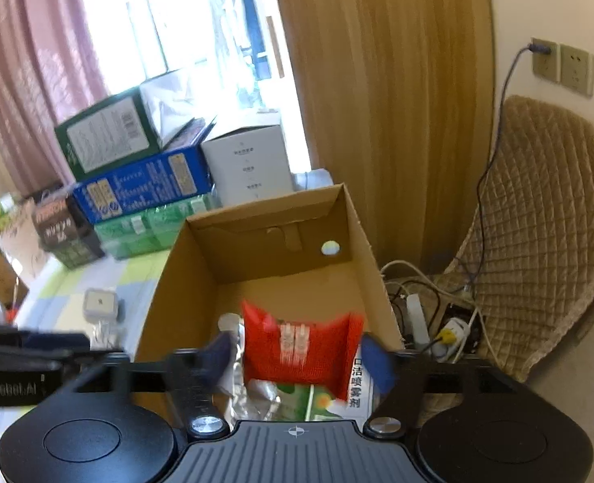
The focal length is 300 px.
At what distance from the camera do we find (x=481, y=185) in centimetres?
65.4

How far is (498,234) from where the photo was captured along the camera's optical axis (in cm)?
60.4

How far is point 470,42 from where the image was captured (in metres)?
0.505

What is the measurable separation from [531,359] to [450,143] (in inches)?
21.14

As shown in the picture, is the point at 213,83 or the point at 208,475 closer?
the point at 208,475

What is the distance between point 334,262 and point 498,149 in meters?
0.475

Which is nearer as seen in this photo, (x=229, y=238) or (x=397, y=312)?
(x=229, y=238)

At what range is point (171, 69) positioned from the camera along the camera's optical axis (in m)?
1.366

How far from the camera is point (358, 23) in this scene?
491 mm

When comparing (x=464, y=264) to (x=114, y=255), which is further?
(x=464, y=264)

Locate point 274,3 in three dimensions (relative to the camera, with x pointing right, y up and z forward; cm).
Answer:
(-4.2, 47.2, 46.4)

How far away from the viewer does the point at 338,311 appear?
14.72 inches

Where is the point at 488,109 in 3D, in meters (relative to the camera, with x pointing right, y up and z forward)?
(0.480, 0.343, 0.607)

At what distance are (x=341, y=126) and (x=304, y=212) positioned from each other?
1.130 ft

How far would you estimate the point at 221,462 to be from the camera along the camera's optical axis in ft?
0.142

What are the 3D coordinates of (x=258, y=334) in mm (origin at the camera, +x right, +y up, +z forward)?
(-16, -39, 122)

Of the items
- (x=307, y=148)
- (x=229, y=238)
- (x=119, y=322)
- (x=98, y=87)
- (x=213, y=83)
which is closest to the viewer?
(x=229, y=238)

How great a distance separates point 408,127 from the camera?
2.094ft

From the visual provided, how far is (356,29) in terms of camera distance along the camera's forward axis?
0.498 meters

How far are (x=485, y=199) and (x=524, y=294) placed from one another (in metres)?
0.248

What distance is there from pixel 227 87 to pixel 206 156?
158.8 cm

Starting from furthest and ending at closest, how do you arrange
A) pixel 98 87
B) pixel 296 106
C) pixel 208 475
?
1. pixel 98 87
2. pixel 296 106
3. pixel 208 475

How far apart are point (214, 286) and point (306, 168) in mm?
371
